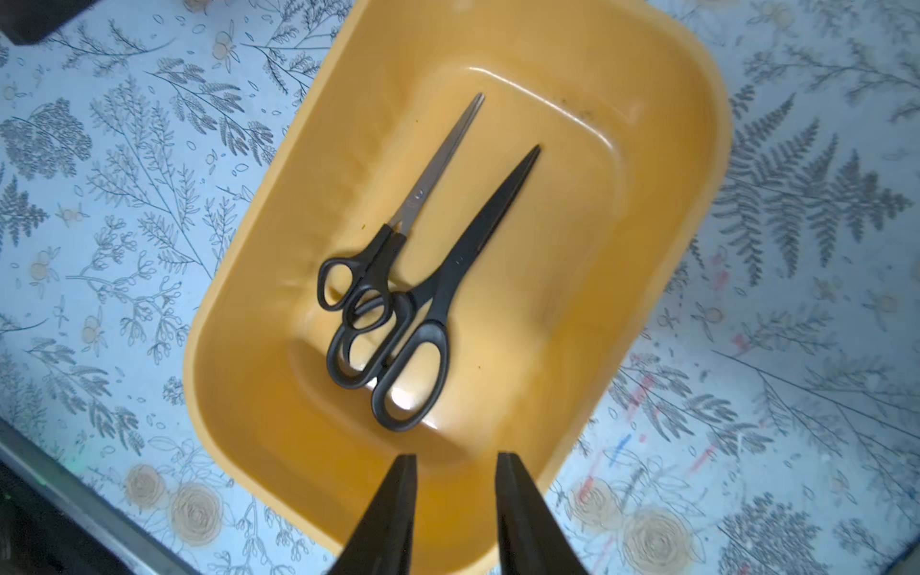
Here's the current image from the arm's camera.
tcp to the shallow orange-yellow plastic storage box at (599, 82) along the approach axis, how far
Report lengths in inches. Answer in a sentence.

Along the gripper's pointing direction, the shallow orange-yellow plastic storage box at (599, 82) lies ahead of the fingertips by 5.3 inches.

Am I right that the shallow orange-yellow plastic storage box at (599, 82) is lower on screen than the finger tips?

No.

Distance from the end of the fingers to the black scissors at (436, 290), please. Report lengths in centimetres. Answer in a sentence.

Right now, the black scissors at (436, 290) is 10.6 centimetres from the gripper tips.

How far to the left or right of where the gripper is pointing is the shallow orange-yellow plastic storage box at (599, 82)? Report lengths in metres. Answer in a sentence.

The lateral move that lines the hand up with the shallow orange-yellow plastic storage box at (599, 82) is 0.074 metres right.

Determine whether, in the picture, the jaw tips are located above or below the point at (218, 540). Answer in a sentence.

In the picture, the jaw tips are above the point at (218, 540).

